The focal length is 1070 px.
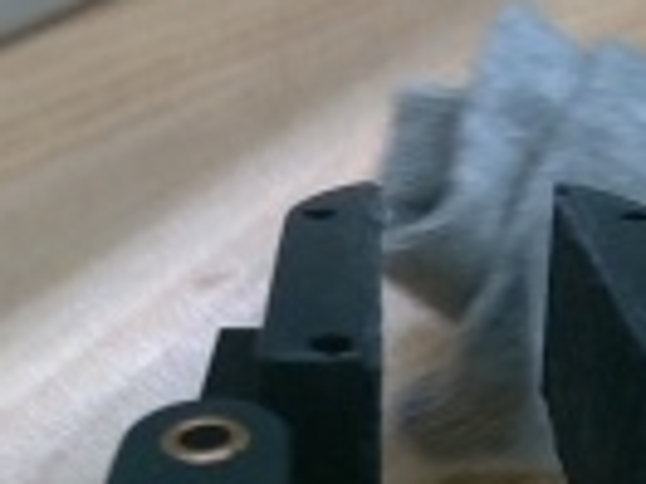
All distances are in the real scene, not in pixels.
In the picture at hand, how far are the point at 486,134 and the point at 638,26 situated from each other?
0.373ft

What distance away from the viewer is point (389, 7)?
192mm

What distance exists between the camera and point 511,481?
0.449ft

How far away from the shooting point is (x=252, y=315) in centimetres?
14.6

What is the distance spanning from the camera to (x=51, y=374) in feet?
0.443

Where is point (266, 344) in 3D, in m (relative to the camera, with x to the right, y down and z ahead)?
(-0.004, 0.007, 0.077)

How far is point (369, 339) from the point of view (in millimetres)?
77

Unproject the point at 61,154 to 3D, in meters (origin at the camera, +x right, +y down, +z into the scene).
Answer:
(-0.038, -0.013, 0.157)

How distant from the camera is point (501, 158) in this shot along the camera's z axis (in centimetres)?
10.2

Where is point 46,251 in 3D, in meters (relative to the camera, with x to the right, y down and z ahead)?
(-0.037, 0.001, 0.146)

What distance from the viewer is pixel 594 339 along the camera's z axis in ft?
0.272

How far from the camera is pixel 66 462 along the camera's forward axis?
0.421 ft

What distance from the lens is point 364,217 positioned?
0.316ft
